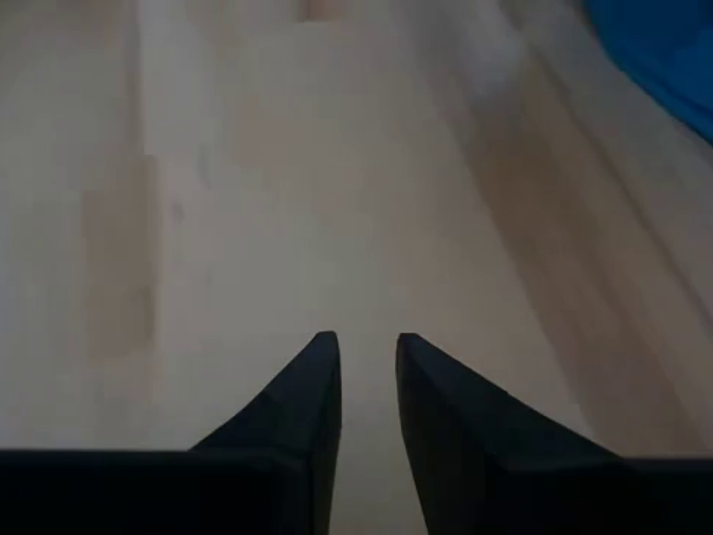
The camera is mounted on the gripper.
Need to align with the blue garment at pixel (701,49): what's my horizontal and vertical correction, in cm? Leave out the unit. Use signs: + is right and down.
[+14.8, -7.2]
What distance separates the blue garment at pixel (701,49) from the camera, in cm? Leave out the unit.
20.0
